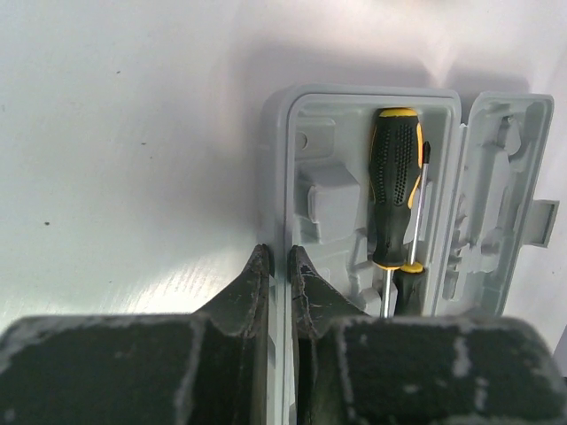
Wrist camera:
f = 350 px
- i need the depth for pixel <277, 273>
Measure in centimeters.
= 14.6
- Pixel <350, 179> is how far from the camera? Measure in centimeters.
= 16.1
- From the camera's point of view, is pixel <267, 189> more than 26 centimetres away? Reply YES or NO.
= NO.
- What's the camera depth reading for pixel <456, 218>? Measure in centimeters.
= 24.6
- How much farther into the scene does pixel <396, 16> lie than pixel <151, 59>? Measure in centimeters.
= 5.9
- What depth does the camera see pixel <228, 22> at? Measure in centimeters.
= 12.7
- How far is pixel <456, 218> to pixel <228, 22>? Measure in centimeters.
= 20.1
